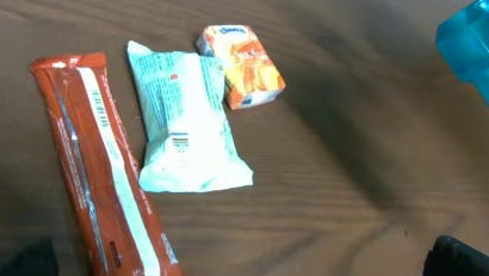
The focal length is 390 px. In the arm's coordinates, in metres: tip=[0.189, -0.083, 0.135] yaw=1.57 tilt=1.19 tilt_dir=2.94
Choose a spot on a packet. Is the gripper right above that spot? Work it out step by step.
Packet: at (195, 164)
Where the gripper would land: below the picture
Offset right in the picture ≈ 0.027 m
Offset up in the picture ≈ 0.102 m
Picture right, in the arm's axes = (cos(yaw), sin(yaw)) = (cos(1.57), sin(1.57)) = (0.001, 1.000)
Picture up, in the arm's axes = (-sin(yaw), cos(yaw)) = (-1.000, 0.001)
Move = offset right · picture right + offset up · picture up = 0.027 · (0.001, 1.000) + 0.102 · (-1.000, 0.001) = (-0.102, 0.027) m
New position = tip + move = (0.189, -0.083) + (-0.102, 0.027) = (0.087, -0.056) m
Distance to move = √((-0.102)² + 0.027²) = 0.106 m
Lined up (within 0.02 m)? 0.106 ≥ 0.02, so no
